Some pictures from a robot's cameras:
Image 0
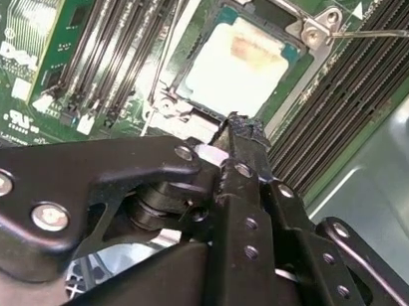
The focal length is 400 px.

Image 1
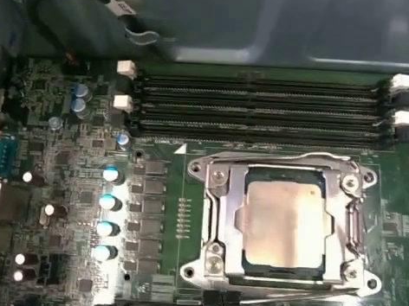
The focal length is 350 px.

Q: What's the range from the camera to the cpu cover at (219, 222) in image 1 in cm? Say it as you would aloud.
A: eighteen centimetres
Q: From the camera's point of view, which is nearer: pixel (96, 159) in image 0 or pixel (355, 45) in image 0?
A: pixel (96, 159) in image 0
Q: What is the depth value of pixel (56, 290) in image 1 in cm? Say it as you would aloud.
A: seventeen centimetres
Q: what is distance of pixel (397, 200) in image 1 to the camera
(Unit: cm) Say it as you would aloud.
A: eighteen centimetres
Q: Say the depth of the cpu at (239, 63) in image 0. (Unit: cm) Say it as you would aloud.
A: twenty centimetres
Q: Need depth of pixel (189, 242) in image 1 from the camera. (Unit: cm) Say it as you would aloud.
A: eighteen centimetres
